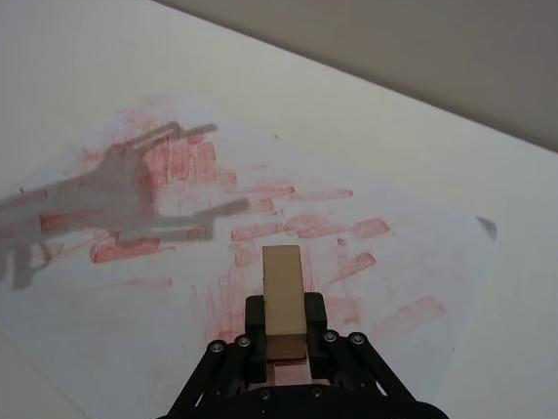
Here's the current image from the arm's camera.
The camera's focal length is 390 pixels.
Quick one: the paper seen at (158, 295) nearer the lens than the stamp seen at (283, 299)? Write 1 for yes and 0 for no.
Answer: 0
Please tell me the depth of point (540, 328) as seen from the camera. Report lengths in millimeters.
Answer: 193 mm or so.
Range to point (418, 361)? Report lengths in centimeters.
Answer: It's 18.6 cm away.
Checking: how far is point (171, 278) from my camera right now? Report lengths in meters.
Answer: Maybe 0.220 m.
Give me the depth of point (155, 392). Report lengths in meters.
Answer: The depth is 0.181 m.
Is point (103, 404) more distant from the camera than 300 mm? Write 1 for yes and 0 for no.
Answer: 0
